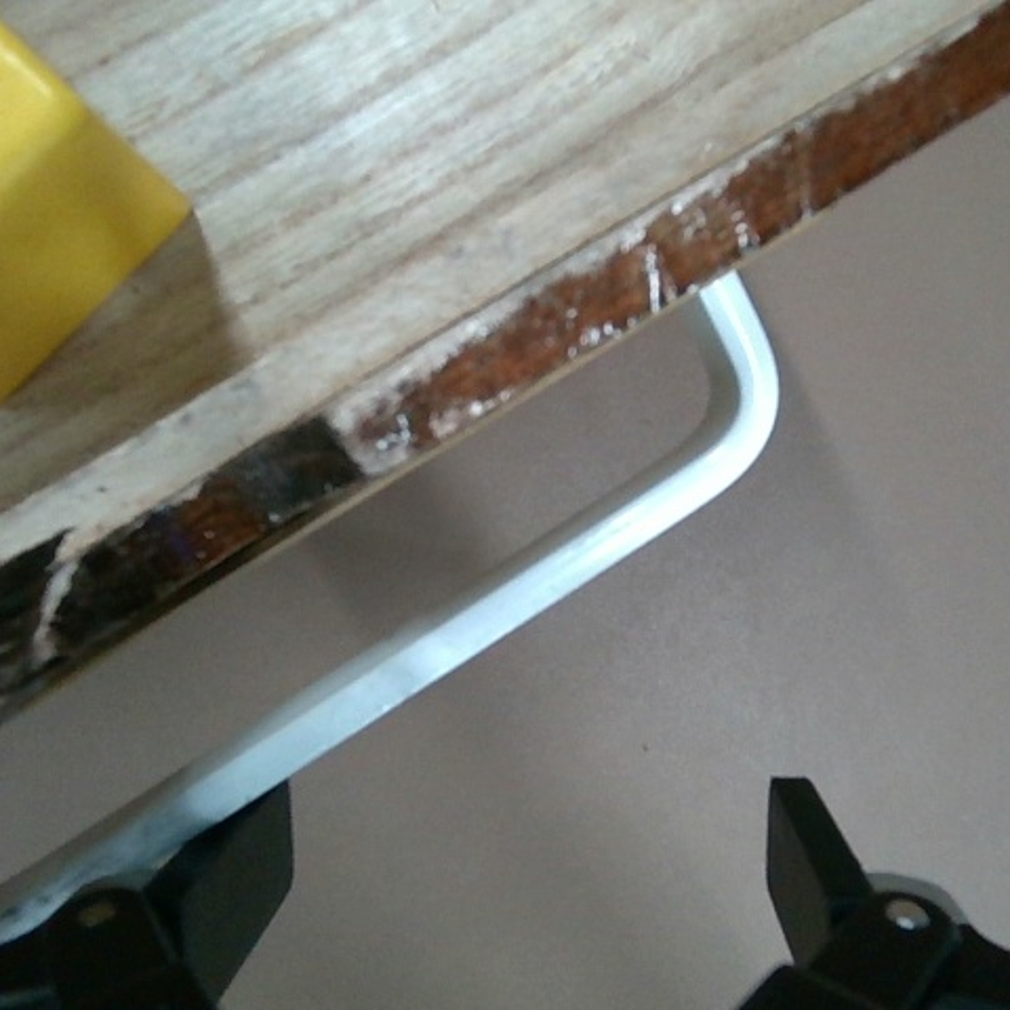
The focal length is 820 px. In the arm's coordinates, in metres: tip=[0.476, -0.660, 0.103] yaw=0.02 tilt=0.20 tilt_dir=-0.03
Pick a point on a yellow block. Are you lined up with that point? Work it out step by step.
Yellow block: at (32, 209)
Going straight down, the gripper lands at: (482, 671)
Gap right in the image: about -0.063 m
Gap up in the image: about 0.105 m
Image right, in the arm's axes = (cos(yaw), sin(yaw)) = (cos(0.02), sin(0.02)) = (1.000, 0.020)
Image up, in the arm's axes = (-sin(yaw), cos(yaw)) = (-0.020, 1.000)
Move = gap right * image right + gap up * image up = -0.063 * (1.000, 0.020) + 0.105 * (-0.020, 1.000) = (-0.065, 0.104) m
New position = tip + move = (0.476, -0.660) + (-0.065, 0.104) = (0.411, -0.556) m
Length of the move = sqrt((-0.065)^2 + 0.104^2) = 0.123 m
Lined up (within 0.02 m)? 0.123 >= 0.02, so no
